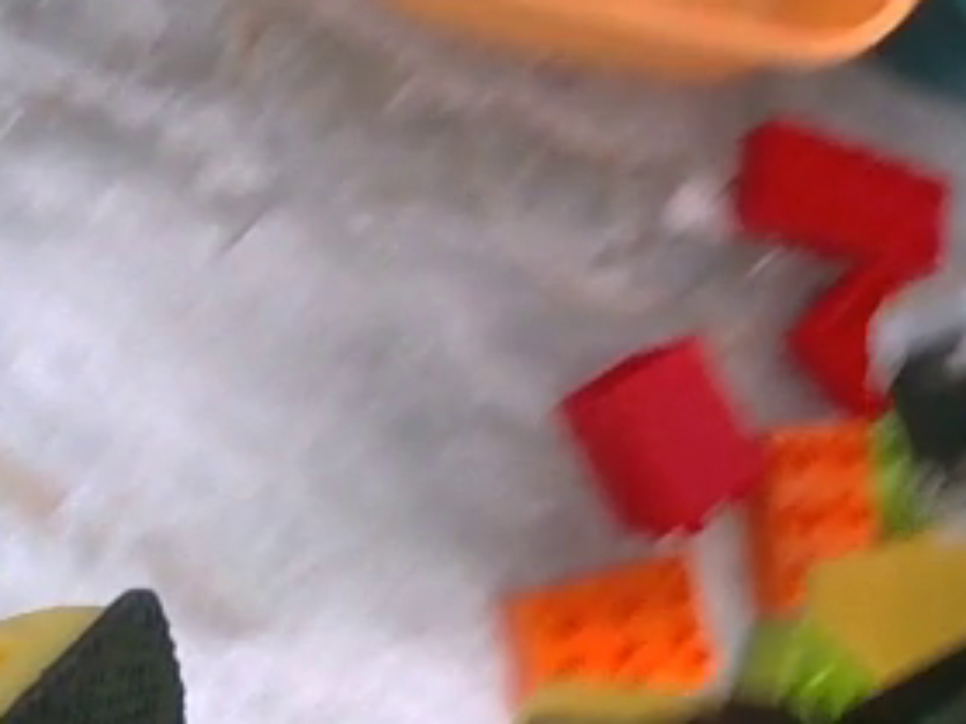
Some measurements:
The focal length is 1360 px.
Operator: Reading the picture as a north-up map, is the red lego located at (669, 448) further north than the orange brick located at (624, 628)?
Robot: yes
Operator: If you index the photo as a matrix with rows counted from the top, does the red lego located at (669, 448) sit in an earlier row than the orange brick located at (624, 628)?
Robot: yes
